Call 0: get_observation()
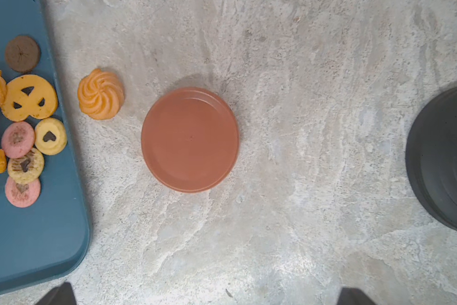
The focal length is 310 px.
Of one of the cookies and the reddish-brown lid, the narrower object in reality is one of the cookies.
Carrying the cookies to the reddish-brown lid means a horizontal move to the right in the frame.
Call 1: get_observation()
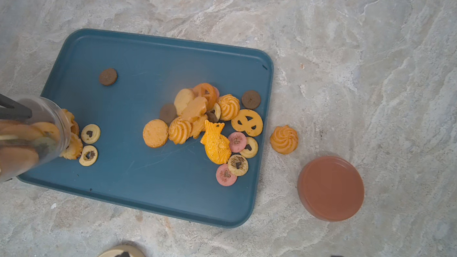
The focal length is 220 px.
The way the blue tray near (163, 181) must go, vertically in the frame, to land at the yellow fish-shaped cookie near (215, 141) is up.
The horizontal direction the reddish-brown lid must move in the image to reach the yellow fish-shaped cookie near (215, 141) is left.
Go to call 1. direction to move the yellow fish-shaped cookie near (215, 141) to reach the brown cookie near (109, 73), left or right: left
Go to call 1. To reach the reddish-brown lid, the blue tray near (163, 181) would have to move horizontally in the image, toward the right.
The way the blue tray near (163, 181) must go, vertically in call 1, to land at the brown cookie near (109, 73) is up.
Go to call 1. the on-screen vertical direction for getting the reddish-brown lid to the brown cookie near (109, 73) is up
